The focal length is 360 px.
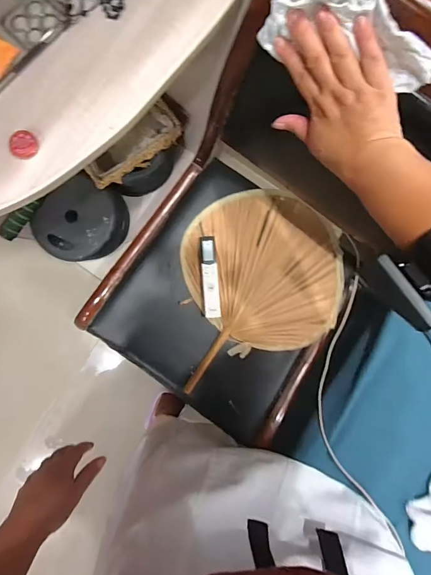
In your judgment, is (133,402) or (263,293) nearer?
(263,293)

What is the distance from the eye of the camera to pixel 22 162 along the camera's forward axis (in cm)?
32.1

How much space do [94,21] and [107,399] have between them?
111.5 cm

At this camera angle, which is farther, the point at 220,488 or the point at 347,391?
the point at 347,391

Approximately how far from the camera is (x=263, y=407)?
0.733 meters

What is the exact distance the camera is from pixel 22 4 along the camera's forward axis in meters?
0.307

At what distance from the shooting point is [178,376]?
734 millimetres

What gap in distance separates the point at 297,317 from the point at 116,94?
20.98 inches

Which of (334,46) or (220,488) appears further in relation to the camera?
(220,488)

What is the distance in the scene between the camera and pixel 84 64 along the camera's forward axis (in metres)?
0.318

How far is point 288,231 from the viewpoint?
2.300 ft

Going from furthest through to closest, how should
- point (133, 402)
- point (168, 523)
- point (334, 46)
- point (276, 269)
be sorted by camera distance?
point (133, 402) → point (276, 269) → point (168, 523) → point (334, 46)

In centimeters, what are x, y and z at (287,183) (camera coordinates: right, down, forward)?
(14.3, -21.3, 70.2)

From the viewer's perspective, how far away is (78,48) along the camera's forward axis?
0.315 m

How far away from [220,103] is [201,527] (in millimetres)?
612

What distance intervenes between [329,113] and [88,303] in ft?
1.778

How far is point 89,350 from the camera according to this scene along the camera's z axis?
1187 millimetres

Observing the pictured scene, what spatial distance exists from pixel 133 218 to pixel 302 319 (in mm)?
574

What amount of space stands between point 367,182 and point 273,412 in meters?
0.525

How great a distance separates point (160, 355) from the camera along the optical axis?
0.725 m

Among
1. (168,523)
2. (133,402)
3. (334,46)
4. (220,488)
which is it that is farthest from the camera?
(133,402)

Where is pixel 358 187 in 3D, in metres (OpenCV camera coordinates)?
(0.132, -0.096, 0.332)

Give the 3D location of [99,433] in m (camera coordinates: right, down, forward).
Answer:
(-0.372, 0.444, 1.200)
